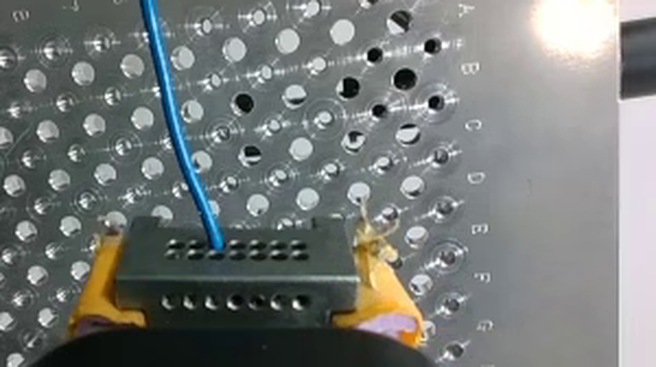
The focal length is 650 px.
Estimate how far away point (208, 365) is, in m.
0.08
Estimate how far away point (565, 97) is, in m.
0.23
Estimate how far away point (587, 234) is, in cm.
24.6
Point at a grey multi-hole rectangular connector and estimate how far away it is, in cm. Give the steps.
Pixel: (278, 280)
Edge pixels: (119, 273), (355, 273)
Apparent size = 355 - 119 = 236 px
Physical size ~ 4.2 cm
Depth = focal length * physical size / apparent size = 650 * 4.2 / 236 = 11.6 cm
